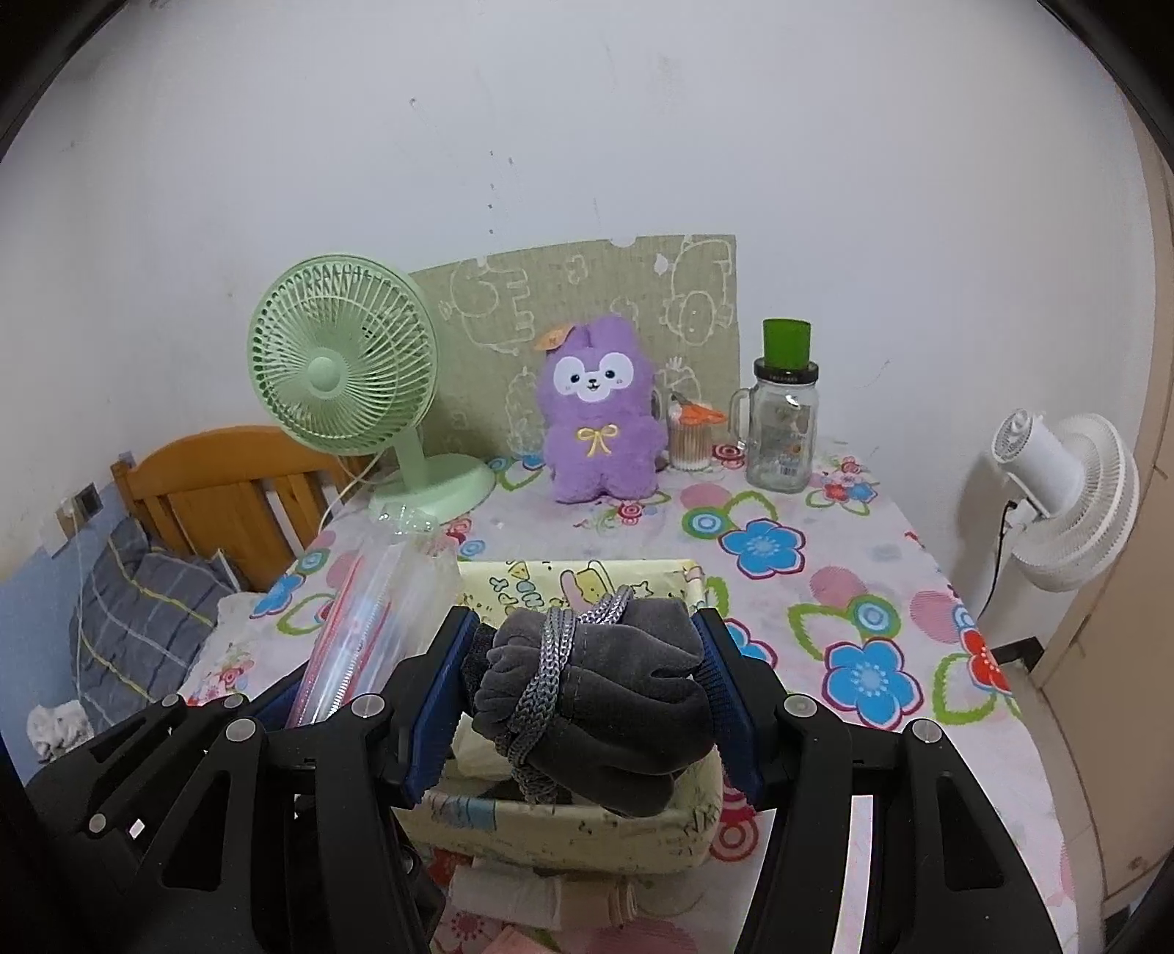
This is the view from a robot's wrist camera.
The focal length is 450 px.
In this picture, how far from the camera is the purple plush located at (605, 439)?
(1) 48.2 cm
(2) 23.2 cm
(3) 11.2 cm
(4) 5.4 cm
1
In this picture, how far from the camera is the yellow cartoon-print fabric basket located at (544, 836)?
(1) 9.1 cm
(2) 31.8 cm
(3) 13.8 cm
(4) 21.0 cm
3
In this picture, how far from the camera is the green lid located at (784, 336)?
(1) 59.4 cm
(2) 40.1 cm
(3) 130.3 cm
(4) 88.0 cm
2
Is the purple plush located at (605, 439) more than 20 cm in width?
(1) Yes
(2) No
2
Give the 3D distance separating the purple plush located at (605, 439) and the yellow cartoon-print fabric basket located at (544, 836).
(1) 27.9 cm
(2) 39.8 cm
2
